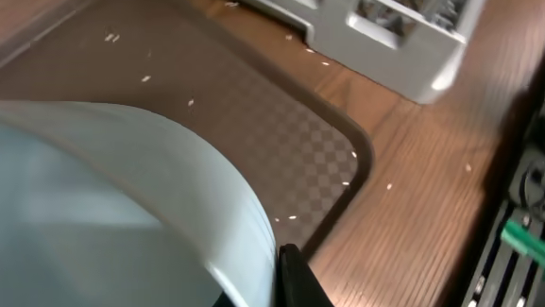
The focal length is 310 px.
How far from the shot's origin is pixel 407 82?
347 mm

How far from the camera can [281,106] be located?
1.142ft

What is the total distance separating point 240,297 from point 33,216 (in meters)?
0.094

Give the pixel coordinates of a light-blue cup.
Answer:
[93, 197]

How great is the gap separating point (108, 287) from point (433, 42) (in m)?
0.321

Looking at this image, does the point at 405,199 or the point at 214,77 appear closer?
the point at 405,199

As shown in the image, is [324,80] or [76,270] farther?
[324,80]

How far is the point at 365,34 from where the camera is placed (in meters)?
0.323

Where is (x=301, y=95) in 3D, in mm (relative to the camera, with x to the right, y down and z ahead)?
(34, -67, 354)

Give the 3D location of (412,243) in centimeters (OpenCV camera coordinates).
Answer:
(14.3, 9.2, 31.3)

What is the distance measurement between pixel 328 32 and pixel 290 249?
311 millimetres

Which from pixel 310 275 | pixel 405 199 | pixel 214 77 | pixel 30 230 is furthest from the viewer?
pixel 214 77

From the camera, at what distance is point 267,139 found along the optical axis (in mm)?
334

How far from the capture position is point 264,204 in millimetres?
310

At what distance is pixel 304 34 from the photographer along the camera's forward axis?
0.386m

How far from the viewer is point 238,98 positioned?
1.139ft

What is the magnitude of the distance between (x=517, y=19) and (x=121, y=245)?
55.8cm

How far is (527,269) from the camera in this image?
30.3 centimetres
